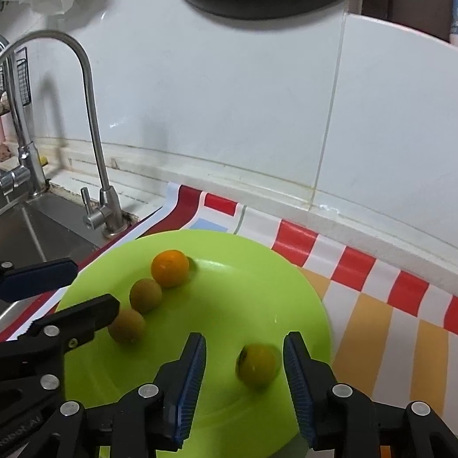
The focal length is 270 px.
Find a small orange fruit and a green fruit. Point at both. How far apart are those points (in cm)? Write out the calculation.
Small orange fruit: at (171, 265), depth: about 21.9 cm
Green fruit: at (258, 360), depth: about 16.2 cm
Gap across the image: about 9.2 cm
Depth gap = 21.9 - 16.2 = 5.7 cm
Distance = sqrt(gap across the image^2 + depth gap^2) = sqrt(9.2^2 + 5.7^2) = 10.8 cm
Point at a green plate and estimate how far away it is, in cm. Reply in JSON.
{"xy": [244, 295], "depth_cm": 22.8}
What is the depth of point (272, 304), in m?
0.218
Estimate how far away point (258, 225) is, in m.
0.293
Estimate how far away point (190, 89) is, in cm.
25.3
